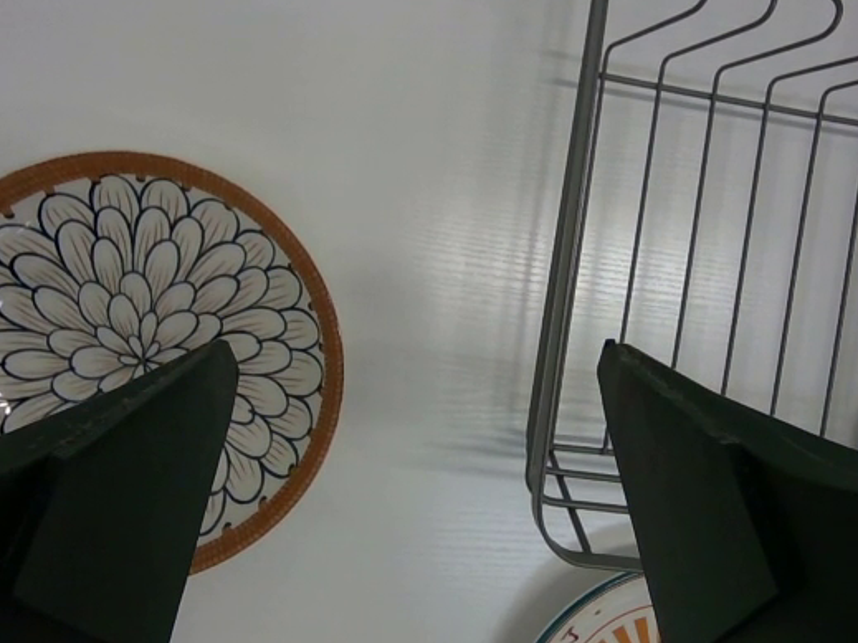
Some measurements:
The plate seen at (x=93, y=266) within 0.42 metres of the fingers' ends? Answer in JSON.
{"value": true}
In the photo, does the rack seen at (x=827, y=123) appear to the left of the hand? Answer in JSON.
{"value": false}
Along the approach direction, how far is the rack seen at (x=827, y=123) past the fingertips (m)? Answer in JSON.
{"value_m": 0.217}
